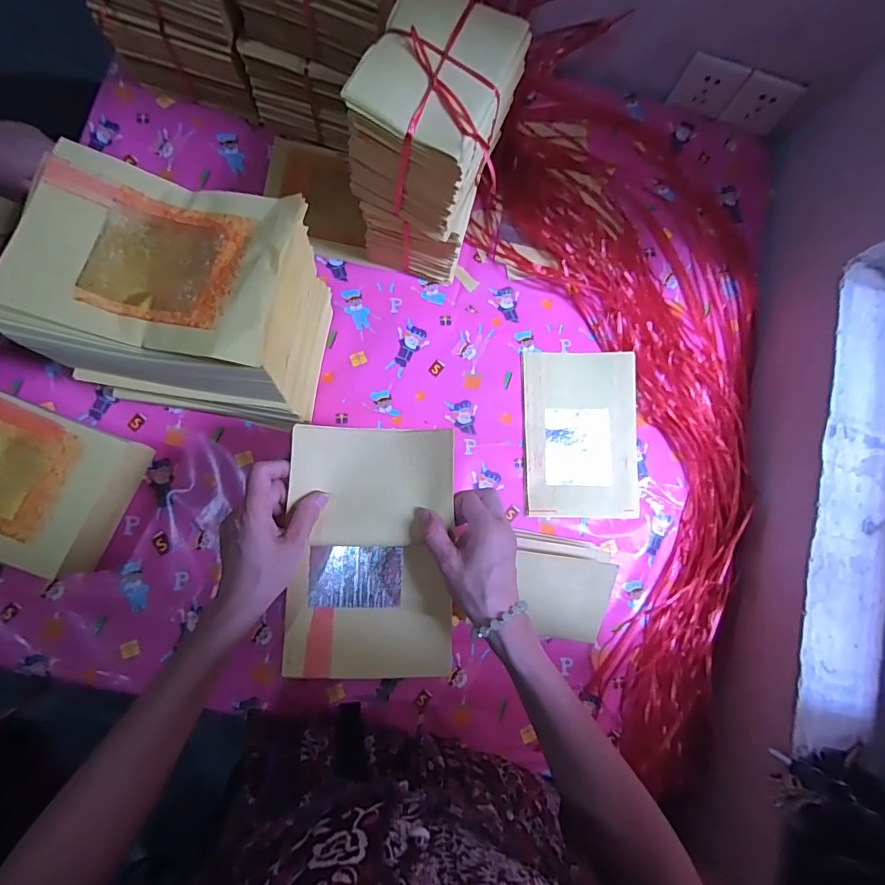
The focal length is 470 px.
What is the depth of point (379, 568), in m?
0.433
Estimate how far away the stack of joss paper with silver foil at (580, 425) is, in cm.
65.7
